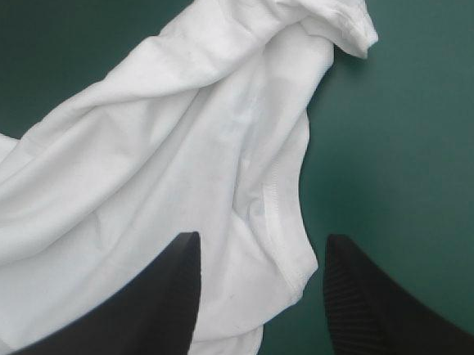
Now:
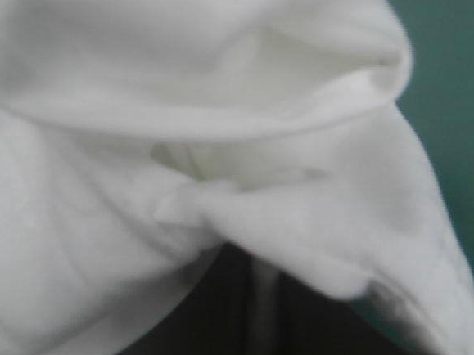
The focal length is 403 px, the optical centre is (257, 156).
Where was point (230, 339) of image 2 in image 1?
on the gripper
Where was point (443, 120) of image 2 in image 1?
[386, 14]
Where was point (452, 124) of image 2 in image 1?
[390, 16]
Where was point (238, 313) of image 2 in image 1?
on the gripper
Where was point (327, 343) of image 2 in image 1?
on the gripper
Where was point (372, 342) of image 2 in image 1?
on the gripper
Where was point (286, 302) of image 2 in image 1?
on the gripper
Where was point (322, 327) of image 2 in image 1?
on the gripper
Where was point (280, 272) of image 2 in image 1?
on the gripper
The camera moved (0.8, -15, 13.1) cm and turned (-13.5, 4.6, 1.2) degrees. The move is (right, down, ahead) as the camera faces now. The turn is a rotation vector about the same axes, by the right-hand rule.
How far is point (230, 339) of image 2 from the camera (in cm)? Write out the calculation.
Match in image 1: it moves with the camera, so can't triangulate
Depth by eye ≈ 6.9 cm
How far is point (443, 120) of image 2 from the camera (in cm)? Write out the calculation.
Match in image 1: (386, 14)
Lens distortion: small
With the camera's turn undone = (386, 14) rotated by (13.5, -4.6, -1.2) degrees = (360, -102)
Parallax in y = -102 − 120 = -222 px
Pixels from centre = -102 − 156 = -258 px
Depth = (focal length × move down − pixels from centre × move ahead) ÷ parallax = (403 × (-15) − (-258) × 13.1) ÷ (-222) = (-6045 − (-3379.8)) ÷ (-222) = -2665.2 ÷ (-222) = 12.0 cm
